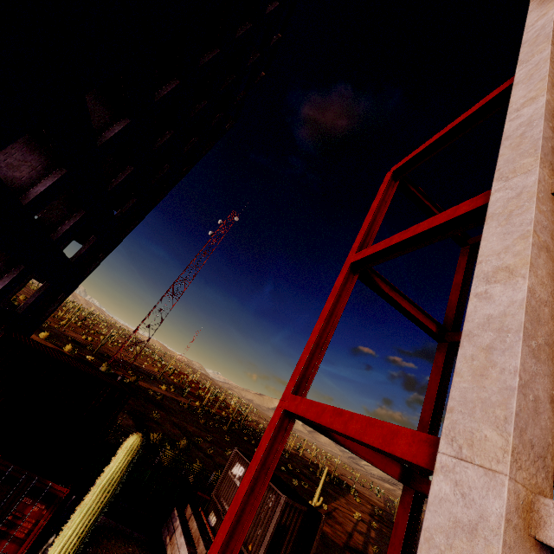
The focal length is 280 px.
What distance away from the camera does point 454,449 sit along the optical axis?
2596mm

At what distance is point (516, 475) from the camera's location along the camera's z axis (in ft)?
7.27

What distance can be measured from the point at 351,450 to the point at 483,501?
4.68 metres

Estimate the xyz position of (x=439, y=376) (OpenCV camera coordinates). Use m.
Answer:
(4.60, 2.84, 7.86)

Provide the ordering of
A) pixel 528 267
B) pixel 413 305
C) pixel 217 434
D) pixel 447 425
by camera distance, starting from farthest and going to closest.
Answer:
pixel 217 434
pixel 413 305
pixel 528 267
pixel 447 425

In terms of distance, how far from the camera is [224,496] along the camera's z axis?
14688mm

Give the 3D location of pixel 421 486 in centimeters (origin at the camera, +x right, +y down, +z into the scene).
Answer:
(342, 493, 653)

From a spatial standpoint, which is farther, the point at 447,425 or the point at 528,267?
the point at 528,267

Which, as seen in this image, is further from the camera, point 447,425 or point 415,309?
point 415,309

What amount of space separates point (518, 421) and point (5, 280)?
18.8 metres

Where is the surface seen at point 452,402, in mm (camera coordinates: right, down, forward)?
(1821, 1308, 2877)

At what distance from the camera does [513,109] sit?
5254 millimetres

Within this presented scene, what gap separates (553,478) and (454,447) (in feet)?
2.49

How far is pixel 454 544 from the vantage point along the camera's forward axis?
86.5 inches

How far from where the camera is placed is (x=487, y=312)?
317 centimetres

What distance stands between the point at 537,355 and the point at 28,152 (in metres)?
17.2

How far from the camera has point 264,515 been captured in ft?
38.8

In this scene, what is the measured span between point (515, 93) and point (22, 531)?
674 inches

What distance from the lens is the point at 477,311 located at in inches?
129

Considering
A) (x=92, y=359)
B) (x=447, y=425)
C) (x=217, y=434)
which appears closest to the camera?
(x=447, y=425)

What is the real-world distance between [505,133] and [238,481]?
17.6 m

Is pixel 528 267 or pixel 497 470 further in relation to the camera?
pixel 528 267

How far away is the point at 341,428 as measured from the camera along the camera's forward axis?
4102mm
